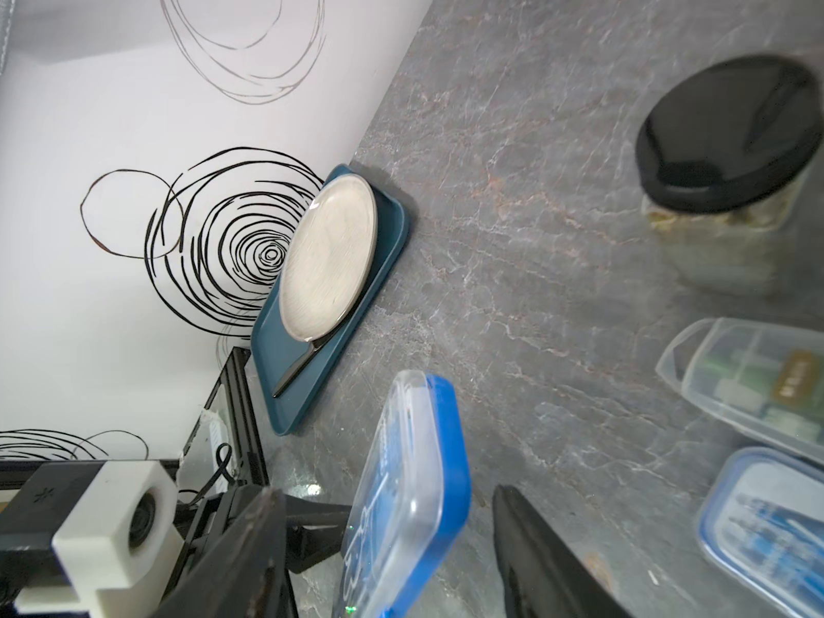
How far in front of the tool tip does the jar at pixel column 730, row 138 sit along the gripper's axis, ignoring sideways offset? Around 48 mm.
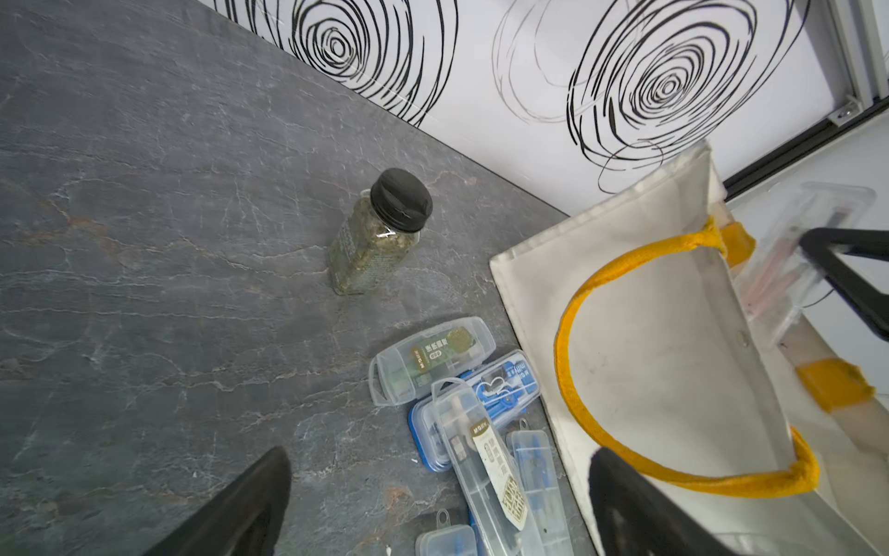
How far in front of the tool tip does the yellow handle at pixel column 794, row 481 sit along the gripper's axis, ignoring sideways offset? Around 57 mm.
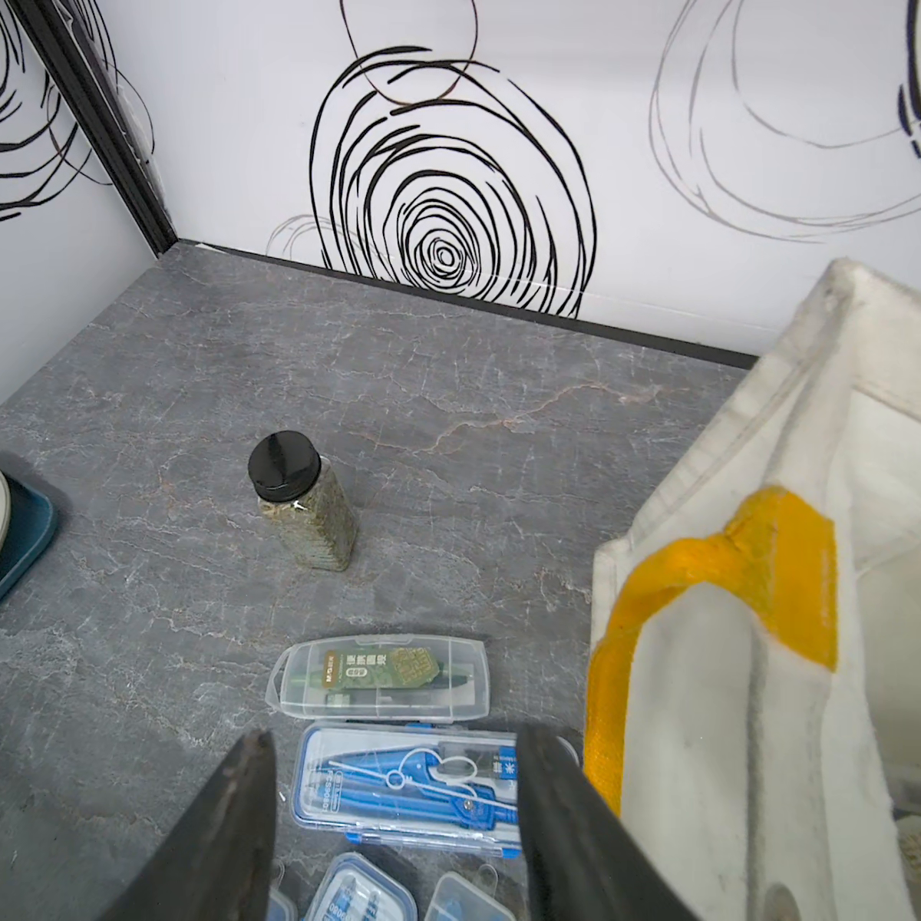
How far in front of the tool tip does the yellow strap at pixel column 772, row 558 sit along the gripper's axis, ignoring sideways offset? Around 43 mm.
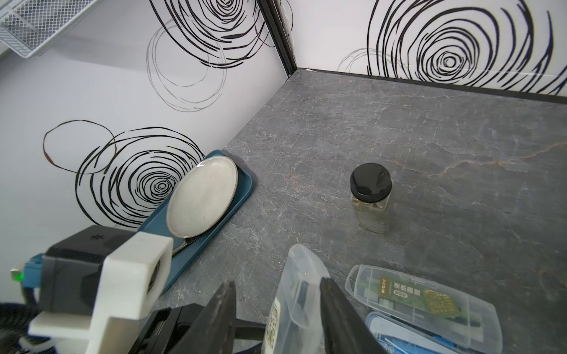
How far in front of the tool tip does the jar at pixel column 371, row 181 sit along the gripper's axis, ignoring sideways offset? Around 130 mm.
